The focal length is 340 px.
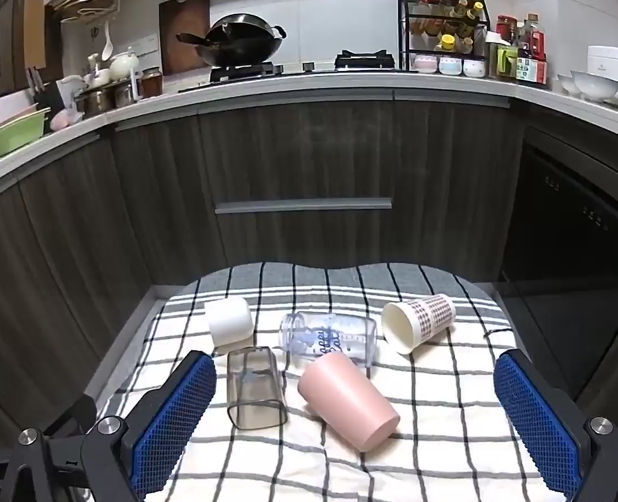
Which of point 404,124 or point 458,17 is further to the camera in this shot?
point 458,17

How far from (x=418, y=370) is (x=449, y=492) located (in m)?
0.18

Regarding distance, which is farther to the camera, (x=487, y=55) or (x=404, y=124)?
(x=487, y=55)

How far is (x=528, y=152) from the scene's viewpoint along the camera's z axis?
31.93 inches

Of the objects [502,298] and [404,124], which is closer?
[404,124]

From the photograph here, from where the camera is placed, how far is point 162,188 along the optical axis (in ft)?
3.70

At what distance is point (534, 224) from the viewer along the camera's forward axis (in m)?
0.81

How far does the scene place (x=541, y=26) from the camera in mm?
716

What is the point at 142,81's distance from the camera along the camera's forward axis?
130.7 centimetres

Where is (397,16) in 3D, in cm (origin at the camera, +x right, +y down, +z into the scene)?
(34.6, -102.3, 118.2)

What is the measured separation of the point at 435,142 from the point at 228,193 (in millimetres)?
685

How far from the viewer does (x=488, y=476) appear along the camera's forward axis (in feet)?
0.88

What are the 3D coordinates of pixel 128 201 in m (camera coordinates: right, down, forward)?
(-0.702, -0.189, 1.170)

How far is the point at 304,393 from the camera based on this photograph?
0.36 meters

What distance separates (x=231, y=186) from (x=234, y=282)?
0.54m

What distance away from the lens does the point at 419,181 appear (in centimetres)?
100.2

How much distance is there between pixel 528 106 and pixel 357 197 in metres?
0.61

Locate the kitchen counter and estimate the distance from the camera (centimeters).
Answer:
(294,89), 88.9 centimeters
